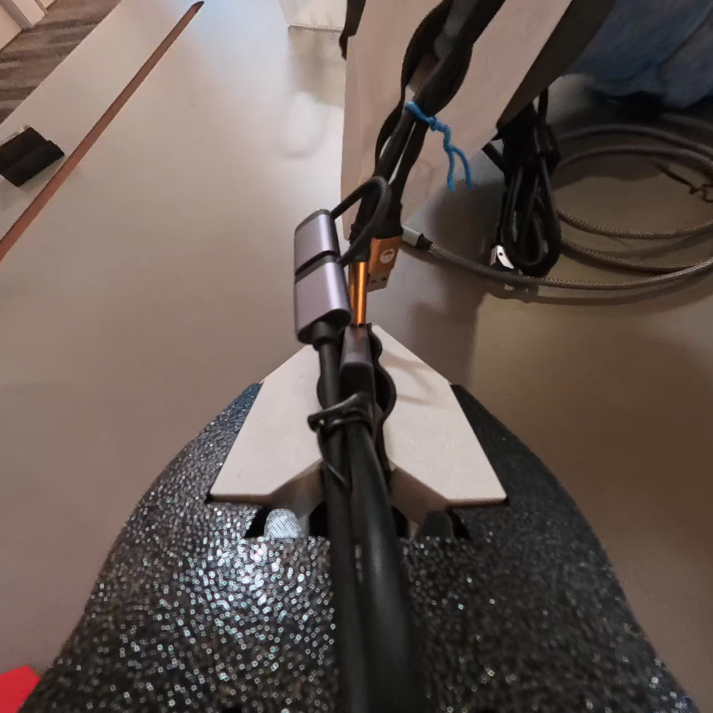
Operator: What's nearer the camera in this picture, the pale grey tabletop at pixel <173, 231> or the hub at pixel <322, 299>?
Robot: hub
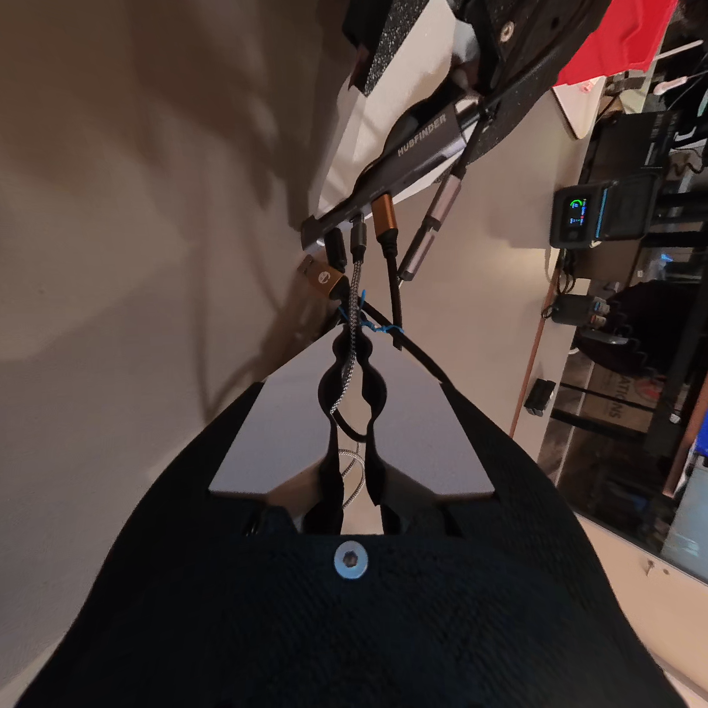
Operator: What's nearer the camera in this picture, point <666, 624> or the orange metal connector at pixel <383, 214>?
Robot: orange metal connector at pixel <383, 214>
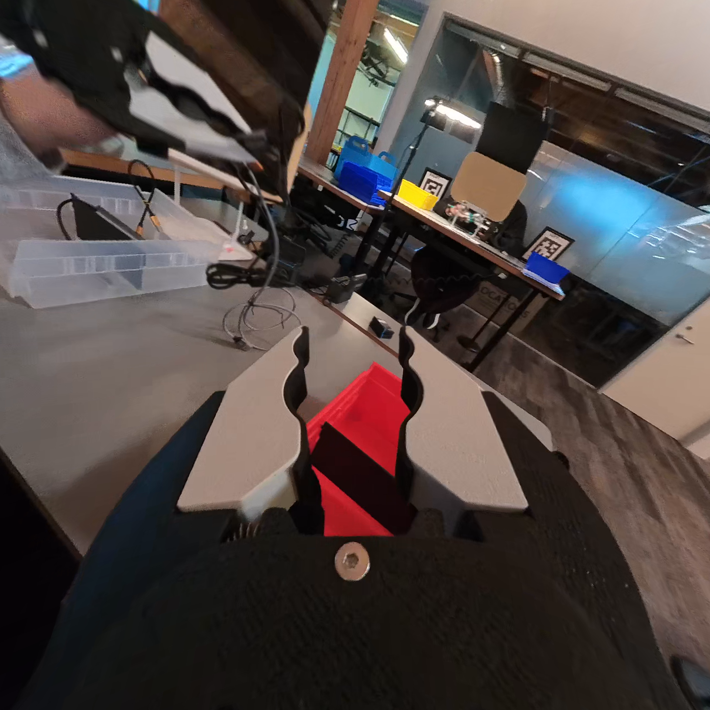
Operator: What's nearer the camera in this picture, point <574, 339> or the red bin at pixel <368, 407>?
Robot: red bin at pixel <368, 407>
